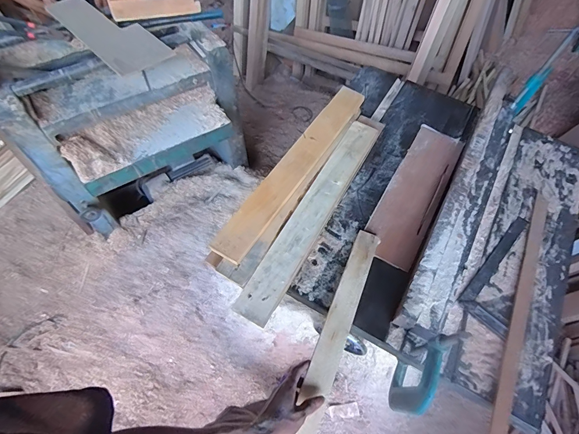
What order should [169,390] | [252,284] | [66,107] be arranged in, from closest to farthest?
[252,284], [66,107], [169,390]

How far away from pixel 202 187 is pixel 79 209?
468 mm

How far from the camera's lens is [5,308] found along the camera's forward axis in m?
1.519

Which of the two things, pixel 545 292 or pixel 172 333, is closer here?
pixel 545 292

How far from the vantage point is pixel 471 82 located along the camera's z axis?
6.325 ft

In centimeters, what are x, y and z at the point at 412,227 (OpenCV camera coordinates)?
(30.2, 2.5, 79.6)

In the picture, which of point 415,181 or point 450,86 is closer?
point 415,181

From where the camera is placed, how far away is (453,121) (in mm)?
980

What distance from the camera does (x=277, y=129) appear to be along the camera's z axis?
6.259ft

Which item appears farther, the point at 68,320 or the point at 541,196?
the point at 68,320

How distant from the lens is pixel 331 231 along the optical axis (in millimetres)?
787

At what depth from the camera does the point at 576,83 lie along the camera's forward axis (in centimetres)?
206.4

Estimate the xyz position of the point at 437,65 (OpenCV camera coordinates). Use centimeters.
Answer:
(81.1, -82.7, 180.0)

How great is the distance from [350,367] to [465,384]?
633 mm

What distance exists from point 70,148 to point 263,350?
93.4 cm

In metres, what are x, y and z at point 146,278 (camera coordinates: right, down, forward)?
(-0.560, 0.244, 1.341)

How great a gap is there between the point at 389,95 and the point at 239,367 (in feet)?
3.574

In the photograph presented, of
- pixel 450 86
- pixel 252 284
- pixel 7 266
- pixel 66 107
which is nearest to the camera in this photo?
pixel 252 284

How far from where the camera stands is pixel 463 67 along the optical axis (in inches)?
76.18

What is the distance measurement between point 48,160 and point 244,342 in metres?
0.885

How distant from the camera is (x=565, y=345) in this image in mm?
1277

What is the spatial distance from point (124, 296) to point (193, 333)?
13.08 inches

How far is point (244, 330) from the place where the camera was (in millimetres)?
1230
